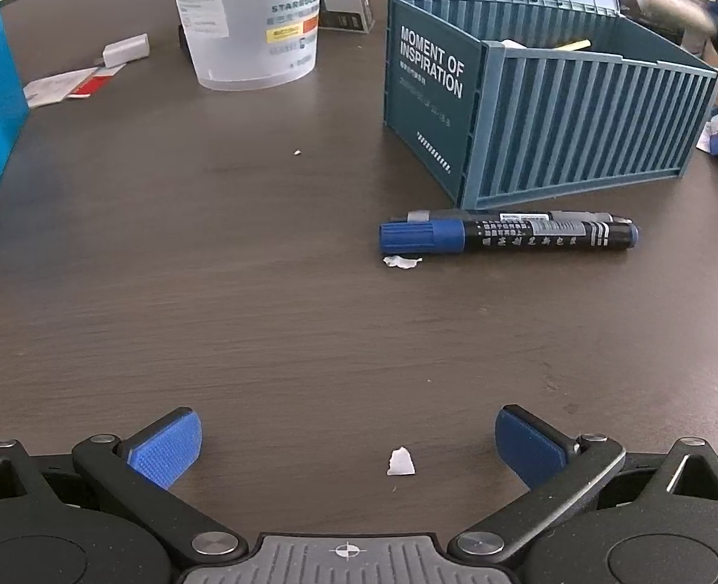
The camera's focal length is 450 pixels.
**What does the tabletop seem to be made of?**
Wood or wood-look laminate

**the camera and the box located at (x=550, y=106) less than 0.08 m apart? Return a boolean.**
False

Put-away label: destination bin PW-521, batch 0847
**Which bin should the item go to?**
PW-521

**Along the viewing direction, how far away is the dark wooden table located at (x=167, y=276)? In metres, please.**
0.202 m

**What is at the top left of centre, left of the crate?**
A translucent white tub

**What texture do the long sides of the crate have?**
They have vertical ridges, like a shipping container.

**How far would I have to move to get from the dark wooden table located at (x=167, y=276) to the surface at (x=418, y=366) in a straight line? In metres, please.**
0.124 m

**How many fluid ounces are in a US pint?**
16 fluid ounces

